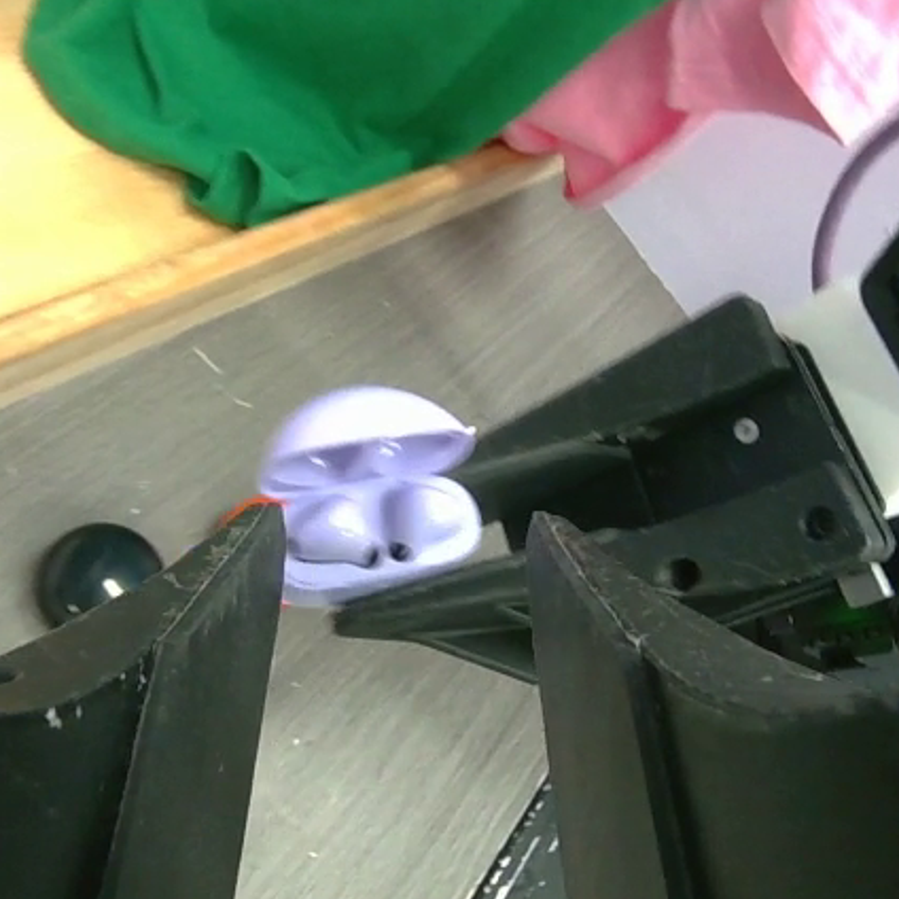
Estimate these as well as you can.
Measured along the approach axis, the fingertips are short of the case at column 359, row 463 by 22 millimeters.
